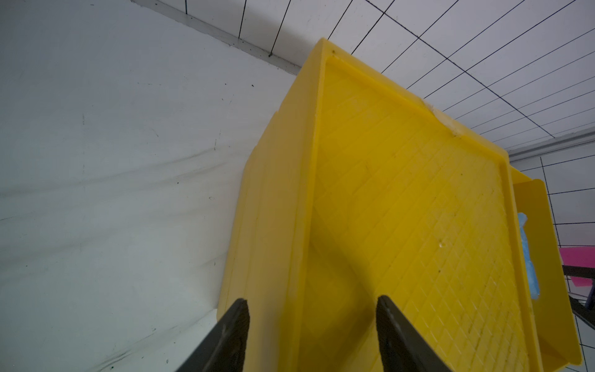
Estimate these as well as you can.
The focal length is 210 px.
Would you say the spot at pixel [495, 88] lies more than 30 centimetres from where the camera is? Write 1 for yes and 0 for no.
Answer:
1
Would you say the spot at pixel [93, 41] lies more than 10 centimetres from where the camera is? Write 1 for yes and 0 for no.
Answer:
1
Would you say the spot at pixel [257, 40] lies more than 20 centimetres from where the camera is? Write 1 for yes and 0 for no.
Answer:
1
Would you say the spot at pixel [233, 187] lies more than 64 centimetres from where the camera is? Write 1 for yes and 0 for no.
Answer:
0
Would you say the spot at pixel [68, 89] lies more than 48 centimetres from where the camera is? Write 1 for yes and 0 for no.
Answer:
0
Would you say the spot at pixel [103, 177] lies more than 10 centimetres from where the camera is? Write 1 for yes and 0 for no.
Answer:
1
